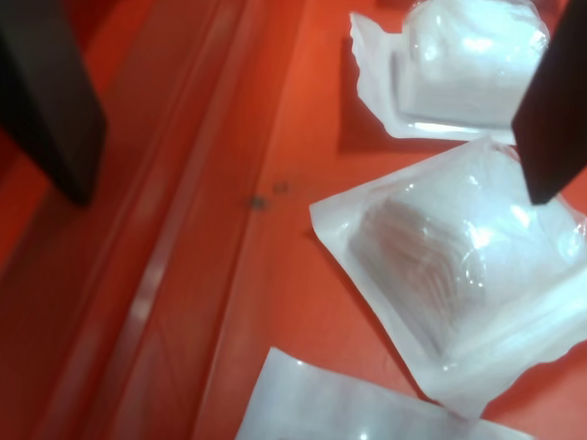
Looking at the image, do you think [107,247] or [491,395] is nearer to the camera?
[107,247]

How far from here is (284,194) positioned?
202 millimetres

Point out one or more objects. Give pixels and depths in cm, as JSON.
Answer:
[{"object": "bandage", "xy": [467, 266], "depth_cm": 14.9}]

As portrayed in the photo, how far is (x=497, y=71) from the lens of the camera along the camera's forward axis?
8.02 inches

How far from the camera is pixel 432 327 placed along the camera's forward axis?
0.529 ft

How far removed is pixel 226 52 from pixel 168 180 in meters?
0.045

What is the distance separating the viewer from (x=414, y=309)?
164 mm

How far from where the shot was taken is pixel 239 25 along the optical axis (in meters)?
0.154

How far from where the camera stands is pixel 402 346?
0.540 feet

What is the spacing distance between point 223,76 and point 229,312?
0.225 feet

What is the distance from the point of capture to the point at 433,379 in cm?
15.8

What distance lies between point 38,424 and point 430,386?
106 mm

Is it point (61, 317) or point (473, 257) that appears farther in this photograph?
point (473, 257)

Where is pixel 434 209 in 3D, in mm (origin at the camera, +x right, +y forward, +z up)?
(37, 157, 3)

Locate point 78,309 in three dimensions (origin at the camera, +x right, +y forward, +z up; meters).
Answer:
(-0.032, 0.090, -0.013)

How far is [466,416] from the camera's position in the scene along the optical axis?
0.148 m

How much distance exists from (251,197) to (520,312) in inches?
3.52

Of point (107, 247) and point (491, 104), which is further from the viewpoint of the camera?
point (491, 104)
